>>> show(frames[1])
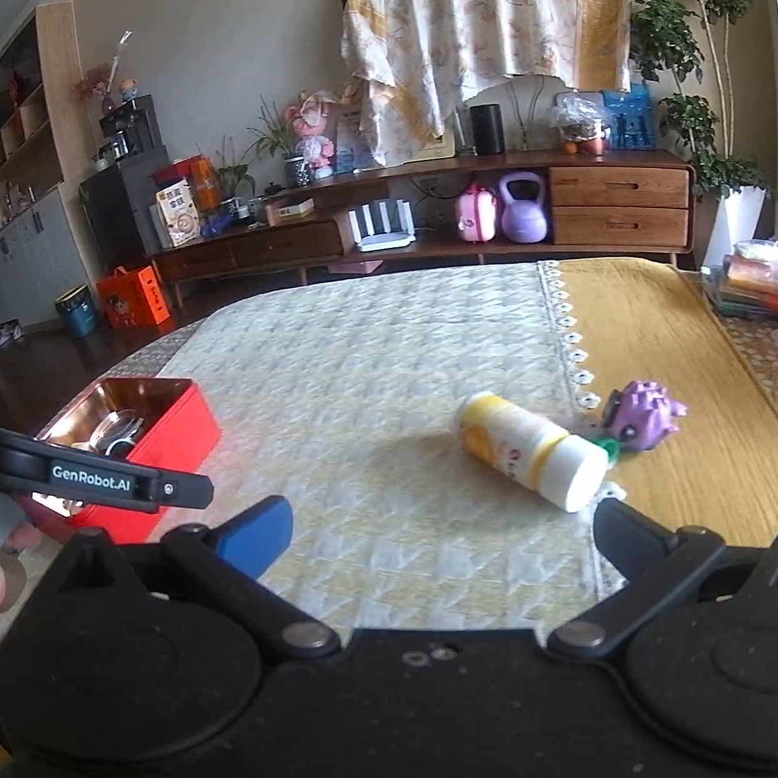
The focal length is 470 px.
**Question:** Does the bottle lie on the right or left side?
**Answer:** right

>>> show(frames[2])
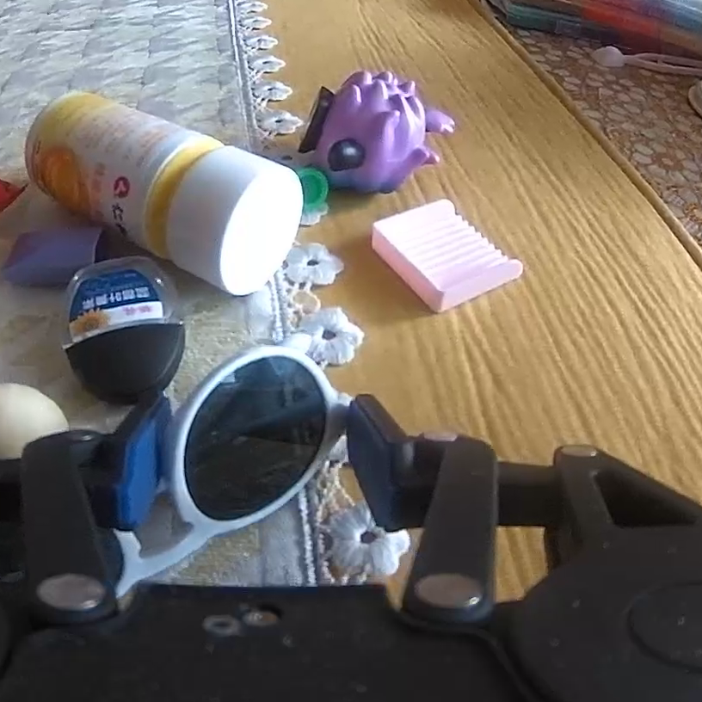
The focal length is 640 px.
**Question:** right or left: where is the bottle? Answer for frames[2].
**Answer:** left

